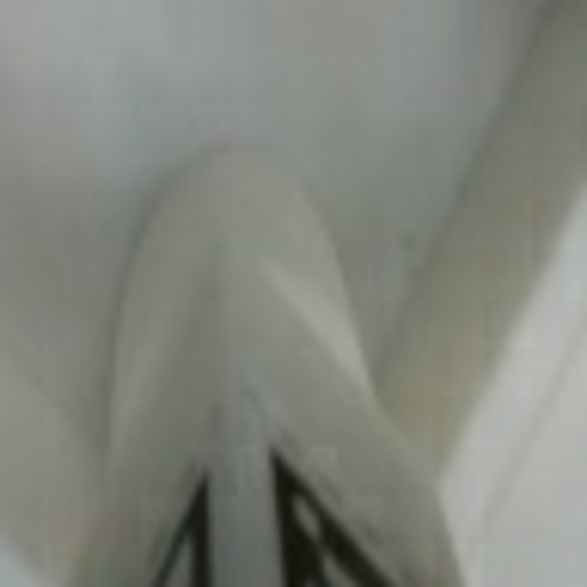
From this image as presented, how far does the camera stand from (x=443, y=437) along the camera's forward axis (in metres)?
0.121

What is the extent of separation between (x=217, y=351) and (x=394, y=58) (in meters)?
0.053

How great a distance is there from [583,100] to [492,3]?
0.71 inches

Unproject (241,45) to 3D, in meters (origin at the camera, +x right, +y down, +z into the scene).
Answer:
(-0.007, -0.019, 0.131)

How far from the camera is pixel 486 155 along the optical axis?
0.137 metres

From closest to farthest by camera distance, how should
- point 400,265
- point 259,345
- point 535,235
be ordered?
point 259,345 < point 535,235 < point 400,265

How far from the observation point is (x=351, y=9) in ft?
0.431

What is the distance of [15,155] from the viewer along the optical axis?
0.130 metres

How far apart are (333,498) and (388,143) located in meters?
0.063

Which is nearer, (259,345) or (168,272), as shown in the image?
(259,345)

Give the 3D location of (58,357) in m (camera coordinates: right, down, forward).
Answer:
(-0.033, 0.005, 0.137)

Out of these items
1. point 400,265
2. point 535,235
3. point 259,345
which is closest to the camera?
point 259,345

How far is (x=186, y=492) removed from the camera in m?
0.074

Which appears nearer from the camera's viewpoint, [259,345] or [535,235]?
[259,345]

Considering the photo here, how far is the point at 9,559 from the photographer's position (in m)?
0.113

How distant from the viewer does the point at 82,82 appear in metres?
0.129

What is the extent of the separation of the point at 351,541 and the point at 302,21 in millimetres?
65

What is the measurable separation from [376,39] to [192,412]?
59mm

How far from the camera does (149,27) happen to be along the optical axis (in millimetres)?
128

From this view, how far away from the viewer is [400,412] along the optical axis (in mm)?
133

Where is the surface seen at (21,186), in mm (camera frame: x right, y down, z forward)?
(-37, -8, 131)
